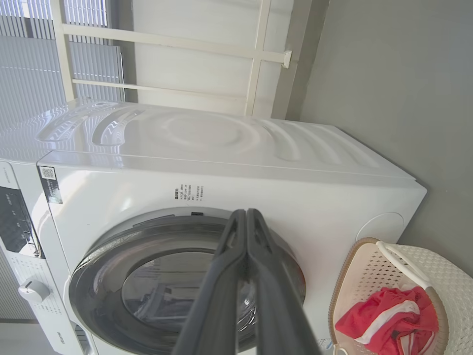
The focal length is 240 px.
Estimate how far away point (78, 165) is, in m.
0.341
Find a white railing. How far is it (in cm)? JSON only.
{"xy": [178, 42], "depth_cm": 96.2}
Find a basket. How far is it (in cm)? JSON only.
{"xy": [472, 324], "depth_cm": 27.5}
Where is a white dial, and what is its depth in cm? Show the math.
Position in the image: (34, 291)
Edge pixels: (24, 281), (43, 300)
Size in pixels = √((43 − 24)² + (300 − 281)²) = 27 px
Physical size ≈ 5.0 cm
Distance from the camera = focal length × physical size ÷ size in pixels = 240 × 5.0 ÷ 27 = 44.4 cm
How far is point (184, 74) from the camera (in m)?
1.040
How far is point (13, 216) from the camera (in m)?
0.373
